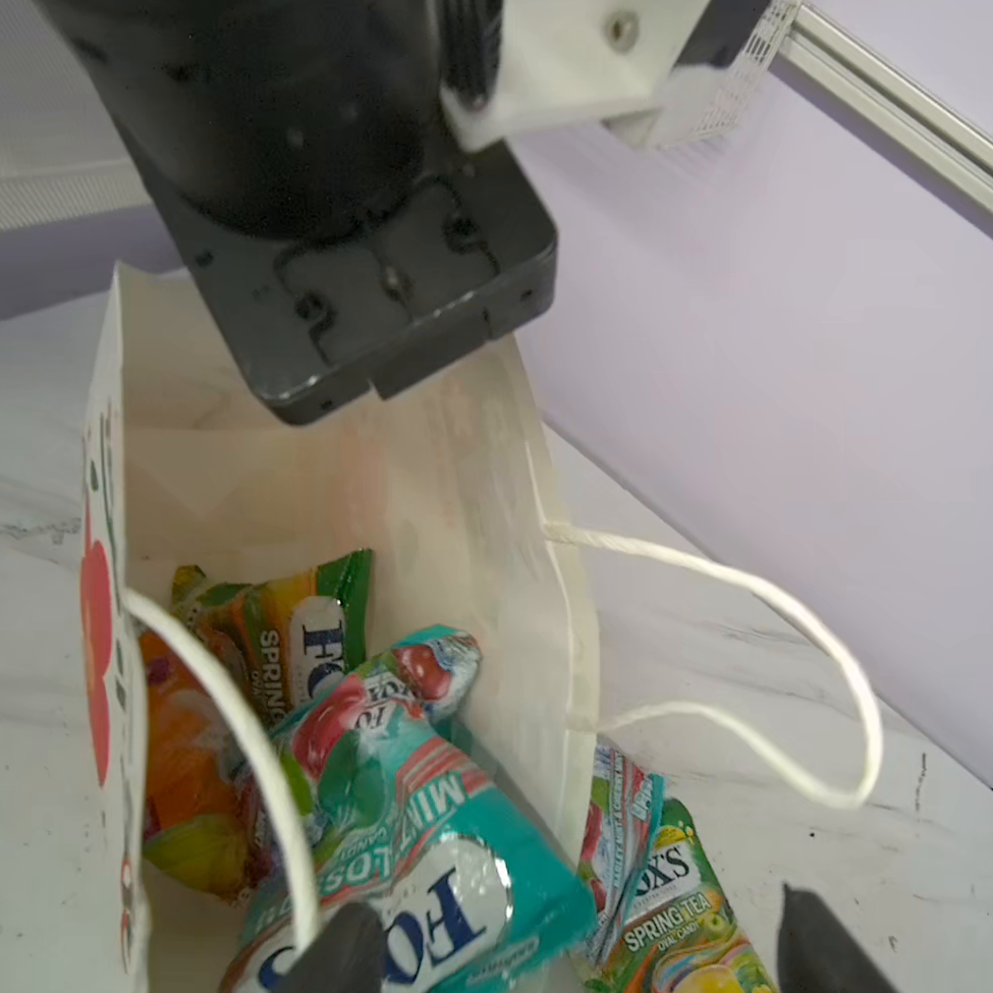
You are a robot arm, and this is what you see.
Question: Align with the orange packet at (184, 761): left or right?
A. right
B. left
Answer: B

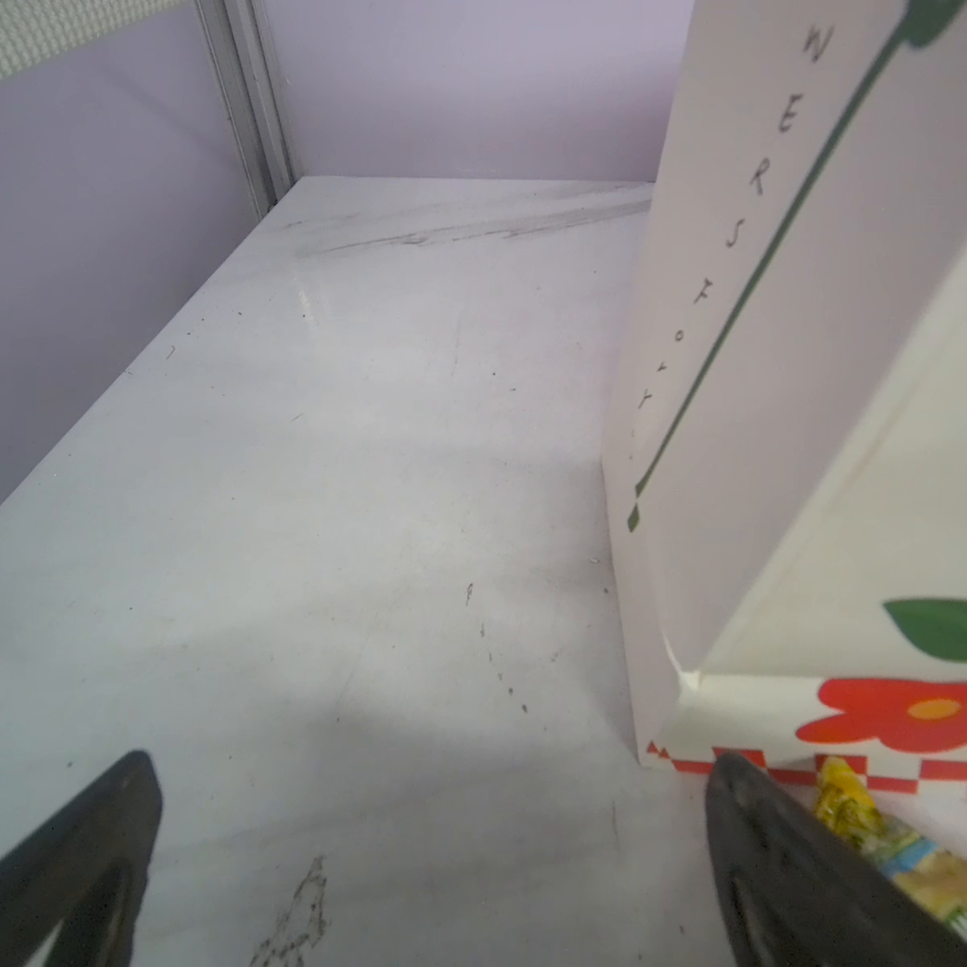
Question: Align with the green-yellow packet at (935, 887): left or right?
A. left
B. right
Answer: B

